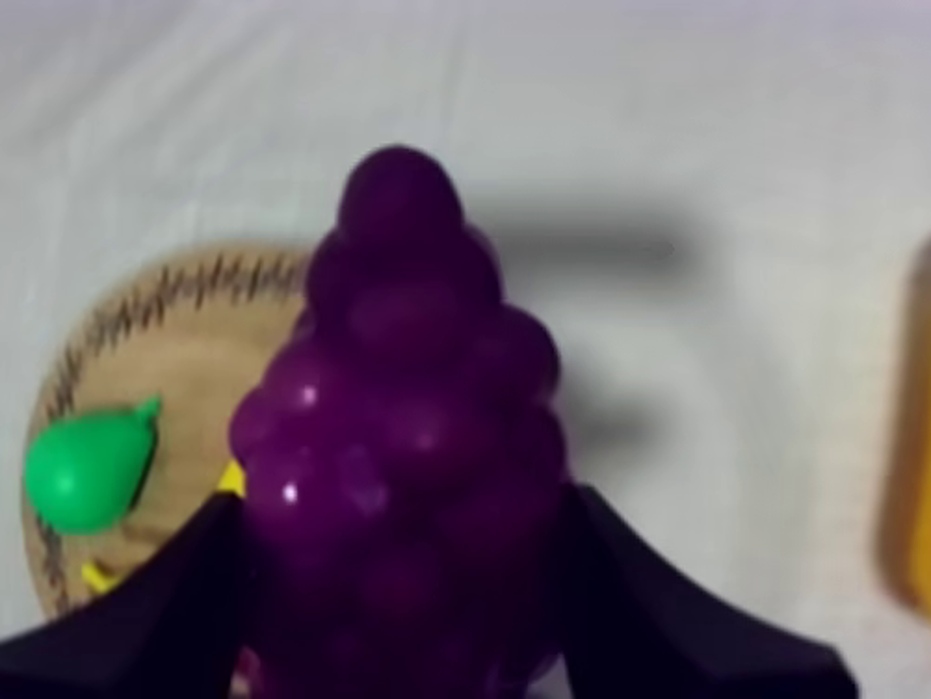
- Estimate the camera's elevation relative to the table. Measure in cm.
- It's 36.5 centimeters up.
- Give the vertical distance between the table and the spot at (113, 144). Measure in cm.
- It's 0.0 centimeters up.
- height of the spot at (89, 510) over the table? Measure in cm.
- It's 4.5 centimeters up.
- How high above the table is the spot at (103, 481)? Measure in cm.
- Its height is 4.0 centimeters.
